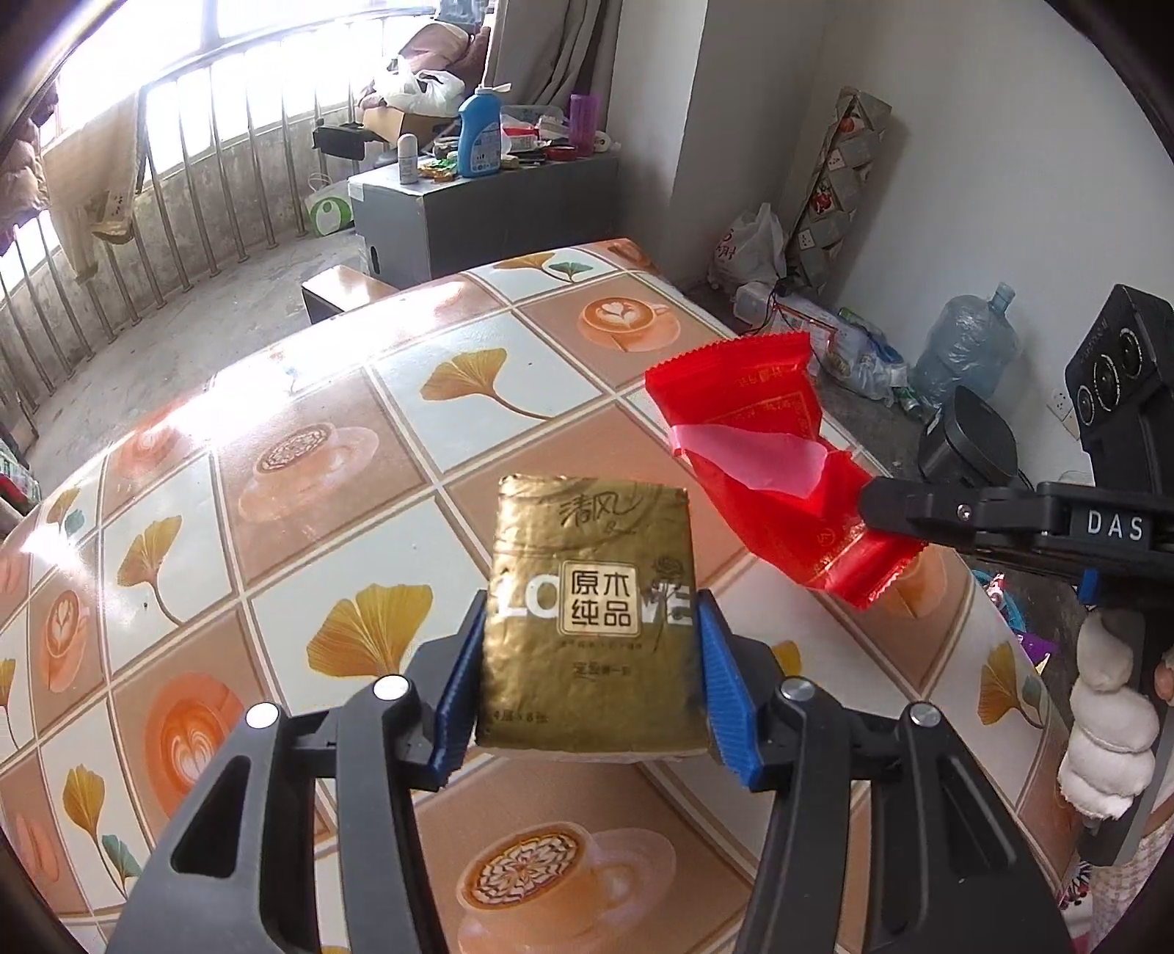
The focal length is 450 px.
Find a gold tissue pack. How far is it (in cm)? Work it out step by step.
Location: (591, 617)
Opposite edges: (486, 612), (694, 624)
Apparent size = sqrt((694 - 486)^2 + (624 - 612)^2) = 208 px
True size ≈ 4.8 cm
Distance from the camera = focal length * true size / apparent size = 450 * 4.8 / 208 = 10.4 cm
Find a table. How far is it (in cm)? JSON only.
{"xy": [309, 412], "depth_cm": 19.9}
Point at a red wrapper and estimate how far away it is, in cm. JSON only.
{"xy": [771, 470], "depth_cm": 13.3}
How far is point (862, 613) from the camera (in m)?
0.160
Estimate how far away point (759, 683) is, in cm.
7.8
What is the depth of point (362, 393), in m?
0.209
